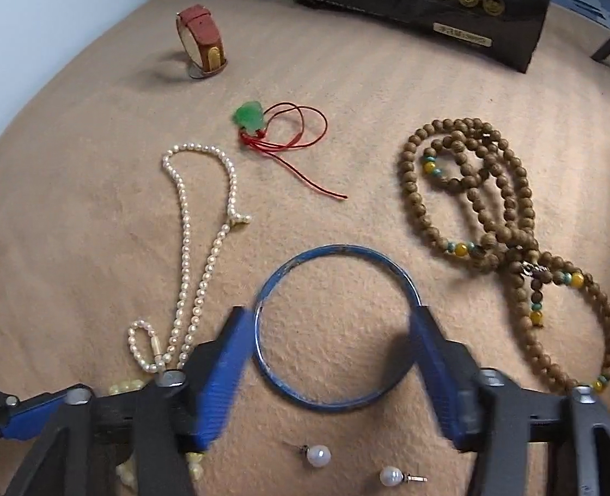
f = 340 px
Tell me the distance between the point at column 406, row 434 and the point at column 274, row 32. (Unit: cm) Roughly is fine. Answer in a sentence.
The vector from the point at column 406, row 434 to the point at column 274, row 32 has a length of 29 cm.
Which is closer to where the photo was taken from, the point at column 406, row 434 or the beige blanket at column 65, row 218? Answer in a sentence.
Checking the point at column 406, row 434 against the beige blanket at column 65, row 218, the one with less depth is the point at column 406, row 434.
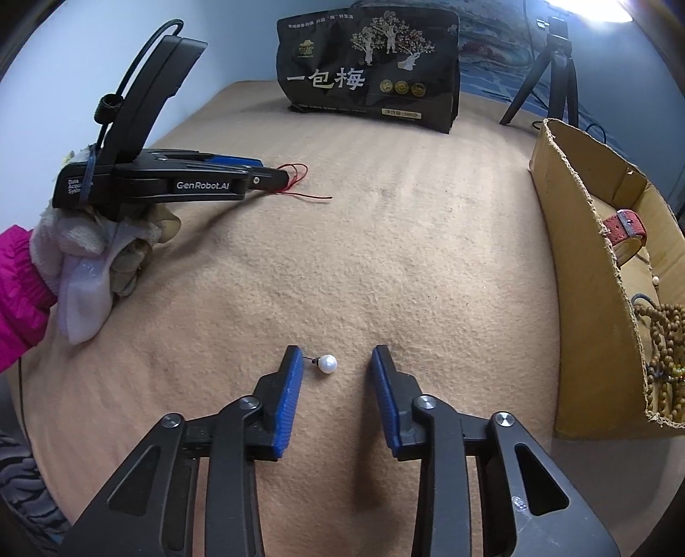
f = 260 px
Tell me the distance between the little white pearl stud earring at column 328, row 363 and the point at column 301, row 505. (Unit: cm) Roughly is fine. Answer in a sentence.
The vector from the little white pearl stud earring at column 328, row 363 to the point at column 301, row 505 has a length of 7 cm.
Which is closer to where the photo was taken from, the little white pearl stud earring at column 328, row 363 or the point at column 200, row 421? Answer in a sentence.
Checking the little white pearl stud earring at column 328, row 363 against the point at column 200, row 421, the one with less depth is the point at column 200, row 421.
